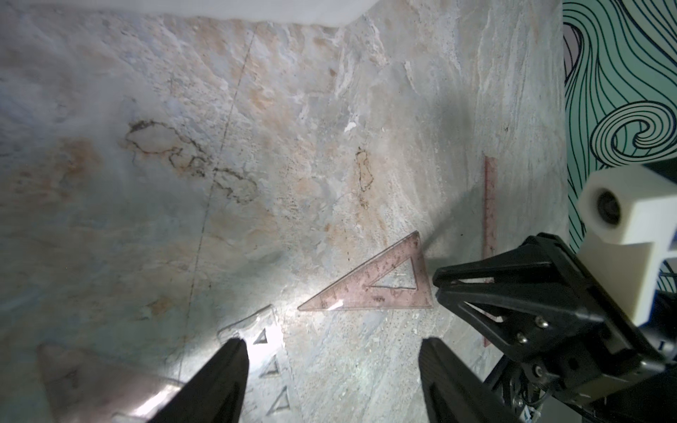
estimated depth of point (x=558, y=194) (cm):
43.3
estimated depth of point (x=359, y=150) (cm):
16.7
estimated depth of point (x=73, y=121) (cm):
8.8
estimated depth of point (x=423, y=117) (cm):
20.6
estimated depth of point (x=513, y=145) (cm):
31.4
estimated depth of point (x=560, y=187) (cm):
43.9
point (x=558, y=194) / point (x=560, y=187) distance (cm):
1.6
